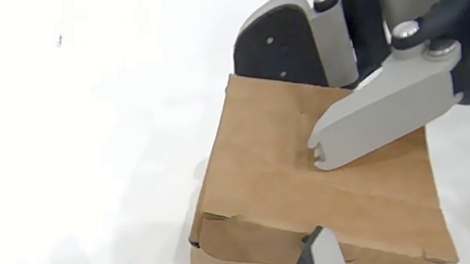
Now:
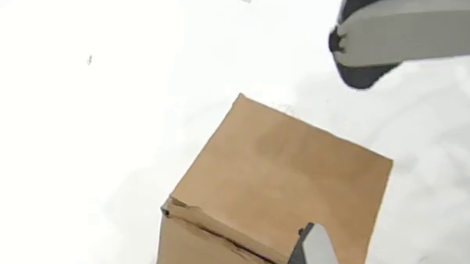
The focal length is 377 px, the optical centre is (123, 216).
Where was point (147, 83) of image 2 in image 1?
[129, 57]
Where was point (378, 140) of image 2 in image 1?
hidden
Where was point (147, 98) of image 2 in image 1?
[130, 74]
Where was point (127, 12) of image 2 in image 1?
out of view
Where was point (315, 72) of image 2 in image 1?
hidden
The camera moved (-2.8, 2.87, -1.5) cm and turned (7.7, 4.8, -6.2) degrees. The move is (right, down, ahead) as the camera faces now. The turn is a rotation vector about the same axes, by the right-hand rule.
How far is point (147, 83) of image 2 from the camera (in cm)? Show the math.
Same point in image 1: (129, 57)
Lens distortion: small
Corrected for the turn = (129, 57) rotated by (-7.7, -4.8, 6.2) degrees = (112, 114)
Shift in x = 112 - 147 = -35 px
Pixels from centre = 112 - 123 = -11 px
Depth = (focal length * move right - pixels from centre * move ahead) / shift = (377 * (-2.8) - (-11) * (-1.5)) / (-35) = (-1055.6 - 16.5) / (-35) = -1072.1 / (-35) = 30.6 cm
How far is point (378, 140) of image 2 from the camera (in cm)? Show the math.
Same point in image 1: hidden, so can't triangulate
Depth: about 27.2 cm
